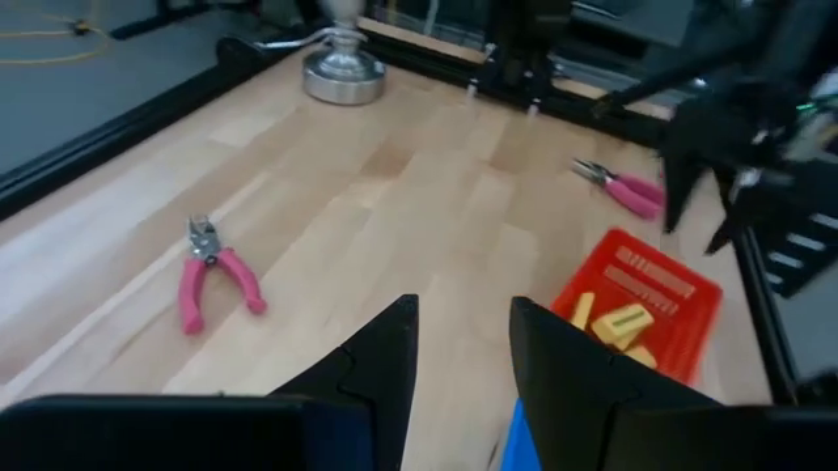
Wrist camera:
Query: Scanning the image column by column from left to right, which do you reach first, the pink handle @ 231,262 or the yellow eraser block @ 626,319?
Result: the pink handle
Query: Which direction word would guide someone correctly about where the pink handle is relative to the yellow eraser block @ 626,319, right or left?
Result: left
